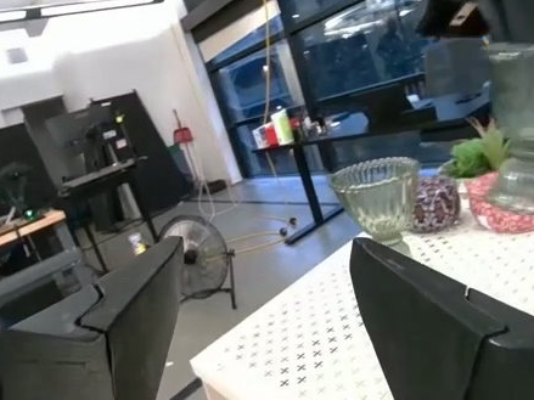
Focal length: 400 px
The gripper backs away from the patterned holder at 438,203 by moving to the left.
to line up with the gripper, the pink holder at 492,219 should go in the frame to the left.
